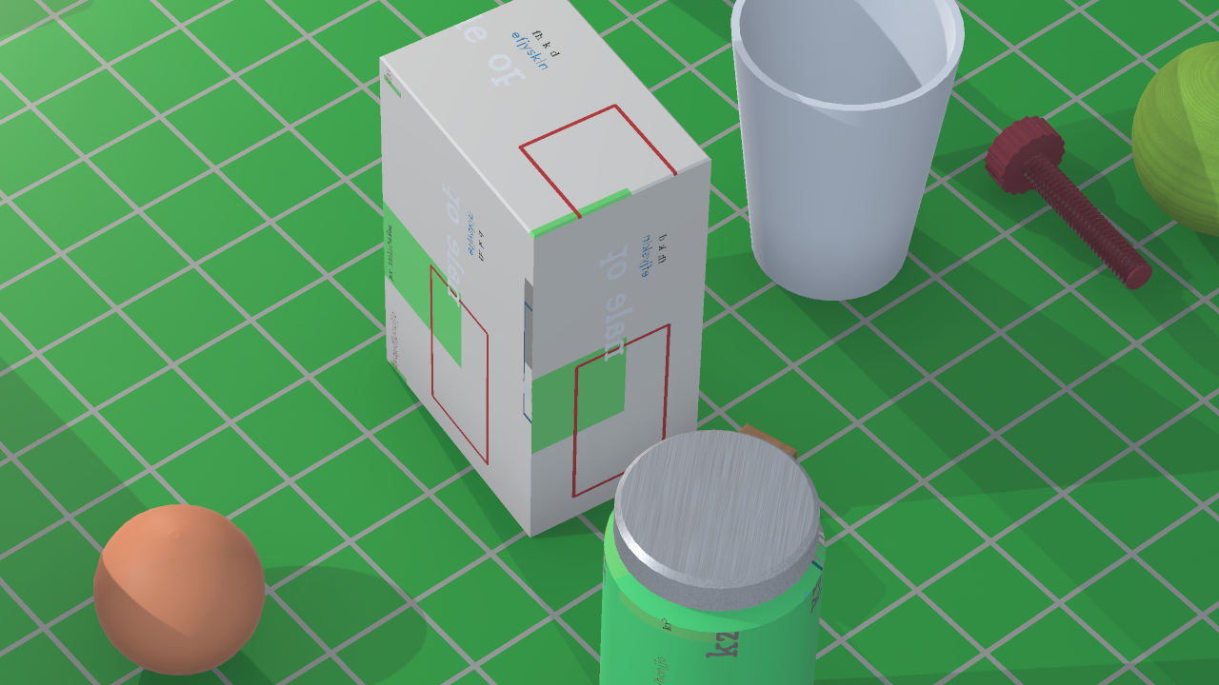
- What's the depth of the box at (541, 253) in this frame, in feet? Tell me briefly.
- 4.7 ft.
- How far is the bolt at (1037, 169) from me, looking through this camera, in feet? Tell me briefly.
- It's about 5.3 ft away.
- the depth at the ball at (179, 589), in feet? Tell me briefly.
- It's roughly 4.7 ft from the lens.
- depth of the surface at (469, 387)
In feet, please. Tell me briefly.
- Around 5.0 ft.
- Depth reading at the cup at (839, 157), in feet? Tell me briefly.
- 5.0 ft or so.
